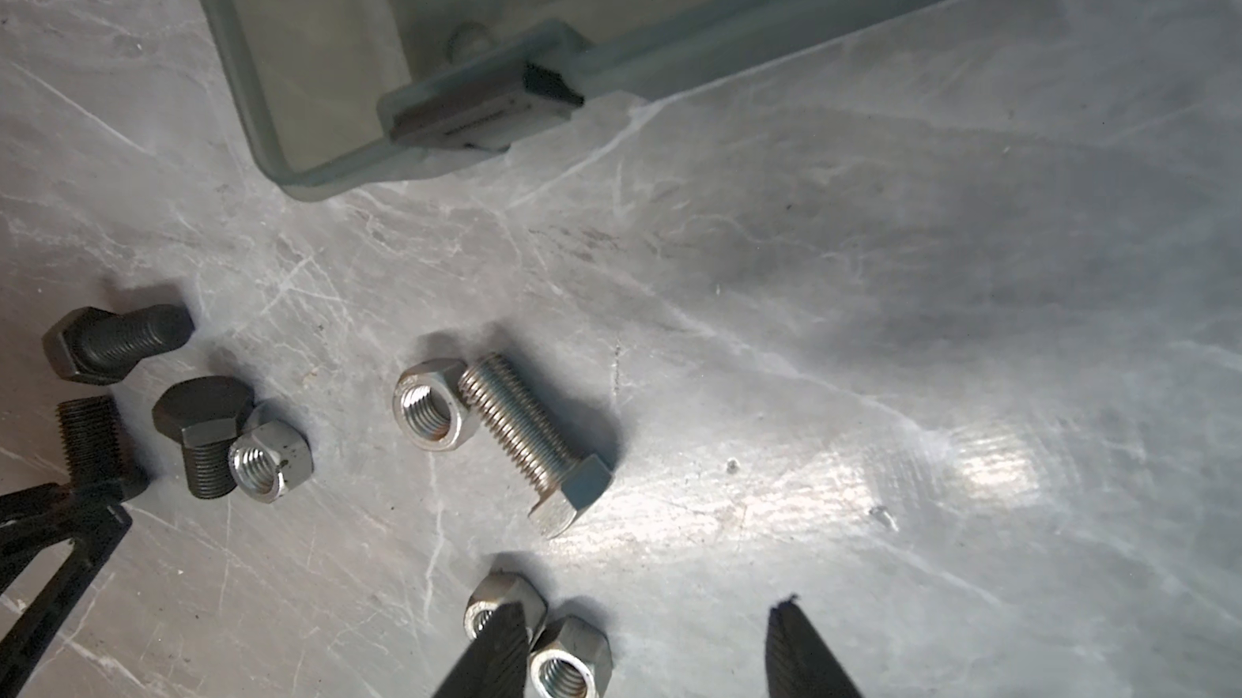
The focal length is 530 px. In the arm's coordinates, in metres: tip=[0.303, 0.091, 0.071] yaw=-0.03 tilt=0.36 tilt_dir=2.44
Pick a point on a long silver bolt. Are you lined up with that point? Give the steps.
Long silver bolt: at (571, 477)
Going straight down, the gripper lands at: (712, 468)
Gap right in the picture ≈ -0.034 m
Gap up in the picture ≈ 0.003 m
Picture right, in the arm's axes = (cos(yaw), sin(yaw)) = (cos(-0.03), sin(-0.03)) = (1.000, -0.030)
Picture up, in the arm's axes = (-sin(yaw), cos(yaw)) = (0.030, 1.000)
Move = gap right * picture right + gap up * picture up = -0.034 * (1.000, -0.030) + 0.003 * (0.030, 1.000) = (-0.034, 0.004) m
Target = tip + move = (0.303, 0.091) + (-0.034, 0.004) = (0.269, 0.095) m
Length of the move = sqrt((-0.034)^2 + 0.004^2) = 0.034 m
Lined up (within 0.02 m)? 0.034 >= 0.02, so no
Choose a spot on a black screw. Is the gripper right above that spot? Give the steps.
Black screw: at (201, 409)
Going straight down, the gripper lands at: (712, 468)
Gap right in the picture ≈ -0.170 m
Gap up in the picture ≈ 0.004 m
Picture right, in the arm's axes = (cos(yaw), sin(yaw)) = (cos(-0.03), sin(-0.03)) = (1.000, -0.030)
Picture up, in the arm's axes = (-sin(yaw), cos(yaw)) = (0.030, 1.000)
Move = gap right * picture right + gap up * picture up = -0.170 * (1.000, -0.030) + 0.004 * (0.030, 1.000) = (-0.170, 0.009) m
Target = tip + move = (0.303, 0.091) + (-0.170, 0.009) = (0.133, 0.100) m
Length of the move = sqrt((-0.170)^2 + 0.009^2) = 0.170 m
Lined up (within 0.02 m)? 0.170 >= 0.02, so no
